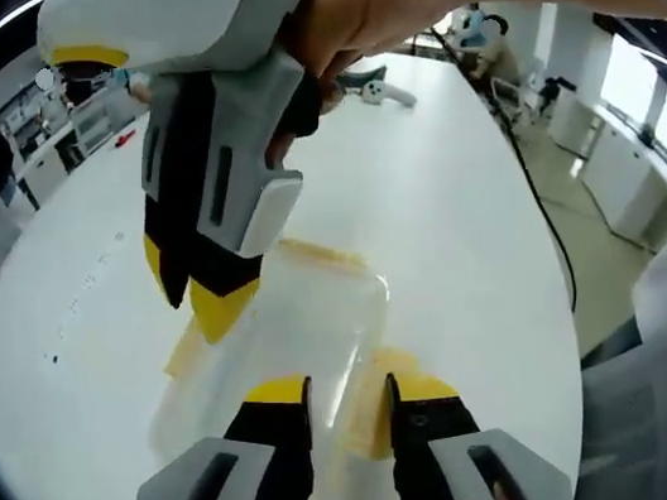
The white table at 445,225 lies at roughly 30 cm from the camera.
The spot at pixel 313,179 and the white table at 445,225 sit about 19 cm from each other.
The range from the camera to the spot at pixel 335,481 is 14 cm.
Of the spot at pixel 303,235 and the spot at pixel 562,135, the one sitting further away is the spot at pixel 562,135.
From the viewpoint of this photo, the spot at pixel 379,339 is 22 cm away.
